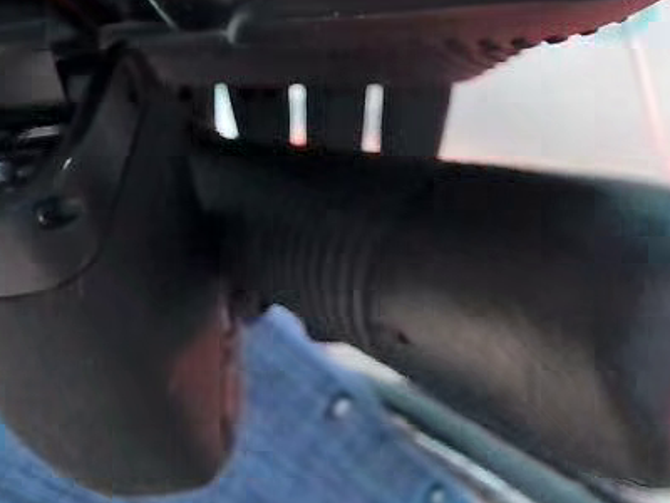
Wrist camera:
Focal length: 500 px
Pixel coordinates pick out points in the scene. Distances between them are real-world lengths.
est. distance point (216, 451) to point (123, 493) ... 16 mm
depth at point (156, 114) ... 61 mm
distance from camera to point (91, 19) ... 53 mm
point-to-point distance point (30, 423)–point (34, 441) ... 4 mm
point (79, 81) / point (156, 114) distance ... 10 mm
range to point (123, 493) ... 77 mm
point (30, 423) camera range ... 65 mm
